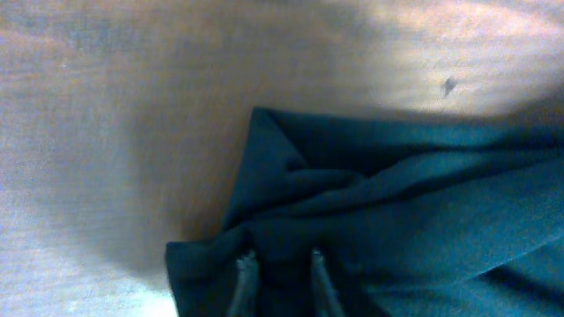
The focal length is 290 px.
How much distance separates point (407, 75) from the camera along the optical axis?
0.102m

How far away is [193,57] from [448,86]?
3.58 inches

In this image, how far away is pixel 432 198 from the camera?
107 millimetres

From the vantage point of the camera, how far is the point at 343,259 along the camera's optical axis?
0.103 metres

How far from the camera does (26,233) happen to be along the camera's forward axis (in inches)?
3.52

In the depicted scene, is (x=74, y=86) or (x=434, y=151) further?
(x=434, y=151)

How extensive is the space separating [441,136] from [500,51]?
0.129 ft

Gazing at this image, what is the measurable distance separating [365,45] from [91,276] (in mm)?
121

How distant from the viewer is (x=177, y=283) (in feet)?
0.314

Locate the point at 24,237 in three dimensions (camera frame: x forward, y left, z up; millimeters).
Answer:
(89, 82, -25)

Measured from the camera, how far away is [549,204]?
0.112m

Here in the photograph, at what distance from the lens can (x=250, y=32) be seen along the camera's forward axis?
0.092 m

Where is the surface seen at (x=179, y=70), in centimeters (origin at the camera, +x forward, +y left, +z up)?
(9.0, 3.3, 2.8)

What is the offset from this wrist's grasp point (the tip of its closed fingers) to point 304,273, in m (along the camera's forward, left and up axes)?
(0.005, -0.008, -0.006)

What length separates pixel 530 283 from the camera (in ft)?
0.393

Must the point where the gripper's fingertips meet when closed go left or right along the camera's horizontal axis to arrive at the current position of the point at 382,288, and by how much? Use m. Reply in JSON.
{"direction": "right", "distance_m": 0.038}

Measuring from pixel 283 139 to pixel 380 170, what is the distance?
38 millimetres

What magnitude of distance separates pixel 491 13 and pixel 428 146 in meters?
0.054

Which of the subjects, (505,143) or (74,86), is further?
(505,143)

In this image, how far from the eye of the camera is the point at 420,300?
112mm

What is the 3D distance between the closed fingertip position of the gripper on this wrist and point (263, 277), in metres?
0.010

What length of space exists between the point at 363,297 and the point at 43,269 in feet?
0.327

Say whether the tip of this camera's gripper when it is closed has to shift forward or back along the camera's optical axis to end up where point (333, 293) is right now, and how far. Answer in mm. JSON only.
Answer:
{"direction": "back", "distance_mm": 30}

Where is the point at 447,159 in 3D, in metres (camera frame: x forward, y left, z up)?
(0.107, -0.061, 0.000)
